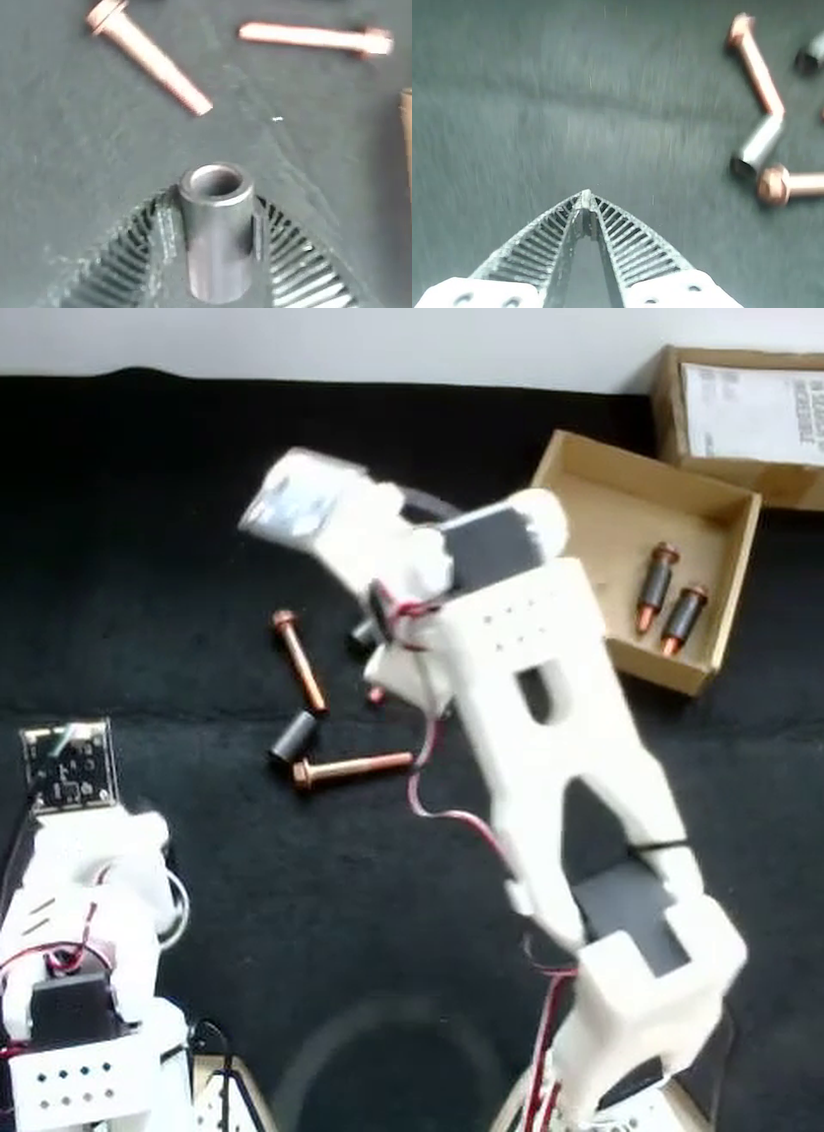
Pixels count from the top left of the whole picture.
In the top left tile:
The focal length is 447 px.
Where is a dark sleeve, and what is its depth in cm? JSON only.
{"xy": [216, 239], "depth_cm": 11.9}
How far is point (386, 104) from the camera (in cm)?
25.9
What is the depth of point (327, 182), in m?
0.266
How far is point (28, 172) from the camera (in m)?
0.234
